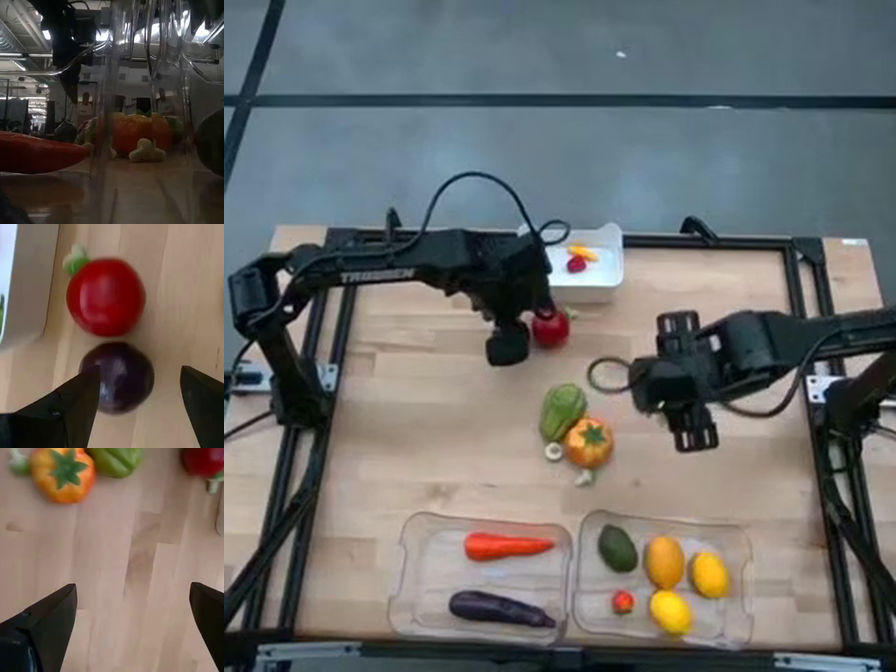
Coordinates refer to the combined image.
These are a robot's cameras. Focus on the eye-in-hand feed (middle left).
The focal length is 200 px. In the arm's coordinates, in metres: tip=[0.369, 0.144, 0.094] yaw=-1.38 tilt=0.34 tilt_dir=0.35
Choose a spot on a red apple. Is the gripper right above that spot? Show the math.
Red apple: at (104, 297)
Going straight down, the gripper lands at: (140, 359)
Gap right in the image ≈ -0.027 m
Gap up in the image ≈ 0.050 m
Image right, in the arm's axes = (cos(yaw), sin(yaw)) = (cos(-1.38), sin(-1.38)) = (0.190, -0.982)
Image up, in the arm's axes = (-sin(yaw), cos(yaw)) = (0.982, 0.190)
Move = gap right × image right + gap up × image up = -0.027 × (0.190, -0.982) + 0.050 × (0.982, 0.190) = (0.044, 0.036) m
Target = tip + move = (0.369, 0.144) + (0.044, 0.036) = (0.413, 0.180) m
Length of the move = √(0.044² + 0.036²) = 0.057 m
Lined up (within 0.02 m)? 0.057 ≥ 0.02, so no
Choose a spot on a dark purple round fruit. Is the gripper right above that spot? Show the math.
Dark purple round fruit: at (122, 376)
Going straight down, the gripper lands at: (140, 359)
Gap right in the image ≈ -0.015 m
Gap up in the image ≈ -0.013 m
Image right, in the arm's axes = (cos(yaw), sin(yaw)) = (cos(-1.38), sin(-1.38)) = (0.190, -0.982)
Image up, in the arm's axes = (-sin(yaw), cos(yaw)) = (0.982, 0.190)
Move = gap right × image right + gap up × image up = -0.015 × (0.190, -0.982) + (-0.013) × (0.982, 0.190) = (-0.016, 0.012) m
Target = tip + move = (0.369, 0.144) + (-0.016, 0.012) = (0.353, 0.156) m
Length of the move = √((-0.016)² + 0.012²) = 0.02000 m
Lined up (within 0.02 m)? 0.02000 ≥ 0.02, so no
